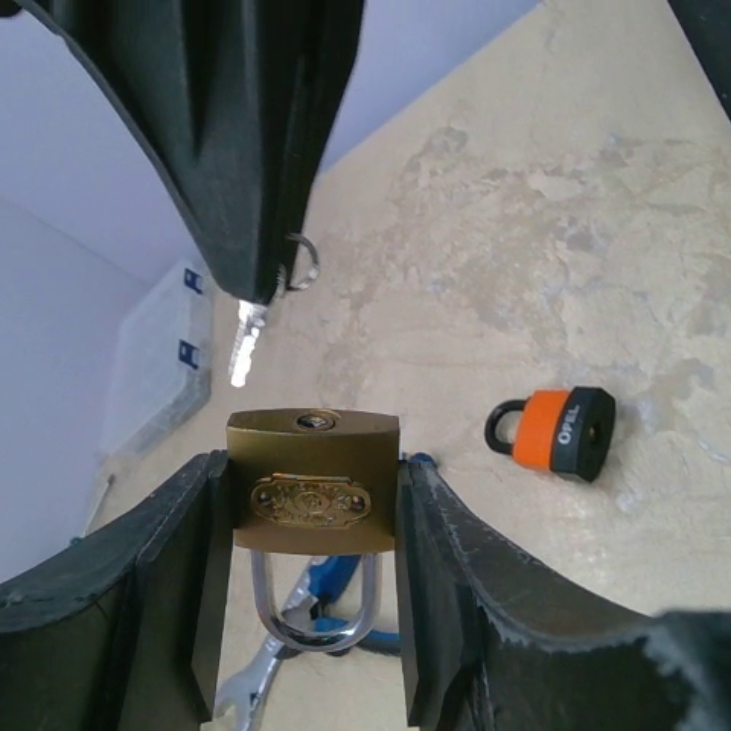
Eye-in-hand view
width (the orange-and-black padlock @ (567, 418)) = 0.04 m.
distance the orange-and-black padlock @ (567, 418) to the brass padlock @ (311, 456) = 0.22 m.
the orange-and-black padlock @ (567, 418) distance from lens = 0.32 m.
the brass padlock @ (311, 456) vs the key @ (253, 312) nearer = The brass padlock.
